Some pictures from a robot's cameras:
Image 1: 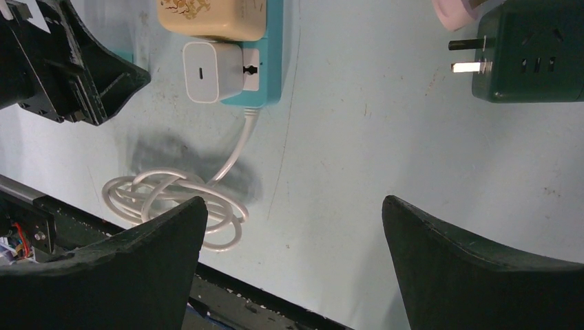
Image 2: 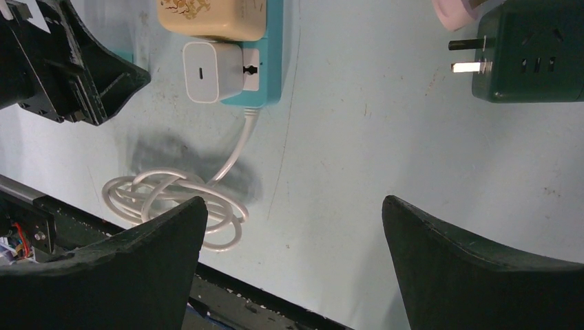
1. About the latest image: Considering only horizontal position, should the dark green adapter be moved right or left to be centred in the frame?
left
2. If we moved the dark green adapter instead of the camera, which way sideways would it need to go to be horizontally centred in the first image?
left
